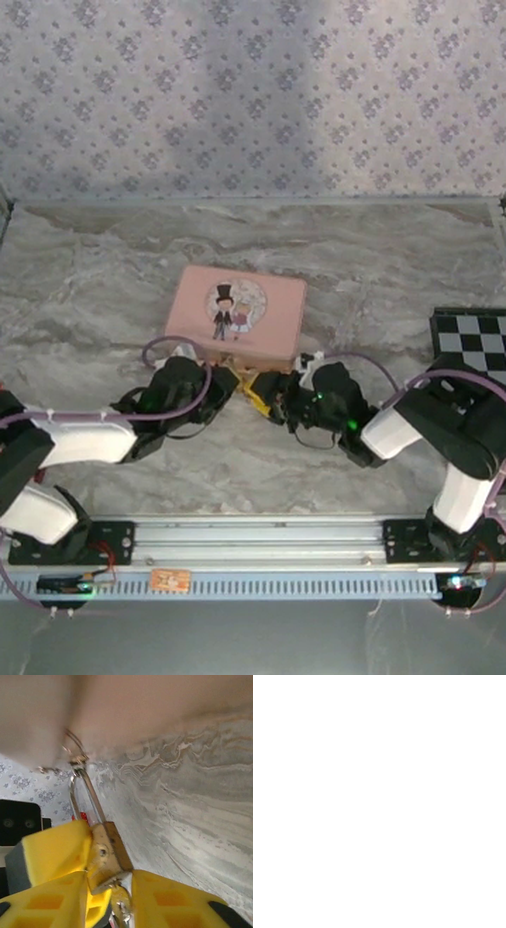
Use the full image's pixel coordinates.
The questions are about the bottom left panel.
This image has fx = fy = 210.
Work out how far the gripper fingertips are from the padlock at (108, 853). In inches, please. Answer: Measured from the fingertips, the padlock at (108, 853) is 0.5 inches away.
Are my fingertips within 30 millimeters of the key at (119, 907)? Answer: yep
